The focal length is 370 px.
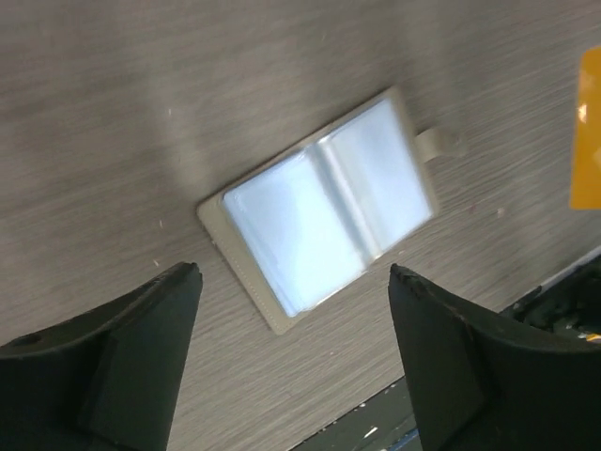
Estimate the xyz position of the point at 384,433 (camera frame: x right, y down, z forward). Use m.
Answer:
(0.071, 0.176, 0.313)

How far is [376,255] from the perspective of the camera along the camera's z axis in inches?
10.64

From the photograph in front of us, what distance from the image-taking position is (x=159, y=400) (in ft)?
0.351

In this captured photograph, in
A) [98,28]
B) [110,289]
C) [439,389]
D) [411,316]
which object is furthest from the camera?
[110,289]

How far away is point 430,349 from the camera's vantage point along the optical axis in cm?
10.4

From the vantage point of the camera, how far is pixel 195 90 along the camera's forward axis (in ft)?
0.673

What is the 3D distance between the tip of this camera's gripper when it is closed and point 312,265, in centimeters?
9.8

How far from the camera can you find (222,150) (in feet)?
0.711

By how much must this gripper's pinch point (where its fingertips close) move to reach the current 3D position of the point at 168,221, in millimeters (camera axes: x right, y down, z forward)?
(-73, -22, 62)

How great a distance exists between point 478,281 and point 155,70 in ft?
0.985

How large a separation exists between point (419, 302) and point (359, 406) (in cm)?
22.0

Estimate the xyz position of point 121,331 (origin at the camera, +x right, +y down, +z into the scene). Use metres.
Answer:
(-0.041, 0.024, 0.084)

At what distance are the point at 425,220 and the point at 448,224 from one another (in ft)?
0.090

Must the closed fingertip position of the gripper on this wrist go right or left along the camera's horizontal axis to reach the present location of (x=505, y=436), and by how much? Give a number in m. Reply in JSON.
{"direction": "right", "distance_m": 0.044}

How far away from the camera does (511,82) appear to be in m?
0.300

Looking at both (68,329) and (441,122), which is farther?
(441,122)

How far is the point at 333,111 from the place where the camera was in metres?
0.241

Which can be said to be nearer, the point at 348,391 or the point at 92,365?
the point at 92,365

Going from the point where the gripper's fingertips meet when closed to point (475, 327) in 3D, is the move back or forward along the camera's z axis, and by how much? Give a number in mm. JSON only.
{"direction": "back", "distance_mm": 69}

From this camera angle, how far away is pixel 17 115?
175 millimetres

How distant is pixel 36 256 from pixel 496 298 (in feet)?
1.172

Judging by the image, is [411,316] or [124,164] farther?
[124,164]

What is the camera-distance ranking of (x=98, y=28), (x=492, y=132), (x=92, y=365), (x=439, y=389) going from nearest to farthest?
(x=92, y=365) → (x=439, y=389) → (x=98, y=28) → (x=492, y=132)

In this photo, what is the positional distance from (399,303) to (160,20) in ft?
0.608

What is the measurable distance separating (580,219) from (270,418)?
14.09 inches

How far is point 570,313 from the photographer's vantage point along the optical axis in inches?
14.82

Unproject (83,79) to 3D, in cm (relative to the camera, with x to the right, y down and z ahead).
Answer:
(-11.0, -7.4, 18.3)
